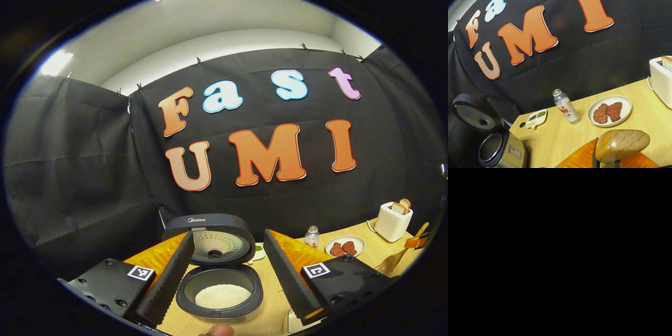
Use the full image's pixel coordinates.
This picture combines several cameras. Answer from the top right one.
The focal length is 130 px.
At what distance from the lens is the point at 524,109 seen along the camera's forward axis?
0.915 meters

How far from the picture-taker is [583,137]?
42.4 cm

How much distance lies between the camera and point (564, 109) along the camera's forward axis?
49.1 cm

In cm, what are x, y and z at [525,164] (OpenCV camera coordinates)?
(-17.6, 34.5, 38.2)

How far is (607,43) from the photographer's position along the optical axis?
21.48 inches

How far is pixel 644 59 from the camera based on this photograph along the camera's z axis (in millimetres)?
527

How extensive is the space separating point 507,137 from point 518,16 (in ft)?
2.220

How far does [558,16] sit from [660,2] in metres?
0.544

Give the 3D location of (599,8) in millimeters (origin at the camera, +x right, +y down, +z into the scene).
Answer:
(150, -415, 471)

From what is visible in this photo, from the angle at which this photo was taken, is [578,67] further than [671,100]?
Yes

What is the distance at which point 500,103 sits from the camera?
3.068 ft

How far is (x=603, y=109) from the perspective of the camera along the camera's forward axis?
1.606 feet

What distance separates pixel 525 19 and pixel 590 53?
440 millimetres

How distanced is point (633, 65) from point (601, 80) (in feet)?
0.665

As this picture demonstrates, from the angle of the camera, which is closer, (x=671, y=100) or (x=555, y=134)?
(x=671, y=100)

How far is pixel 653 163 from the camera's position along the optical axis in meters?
0.061

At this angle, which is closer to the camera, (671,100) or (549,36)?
(671,100)
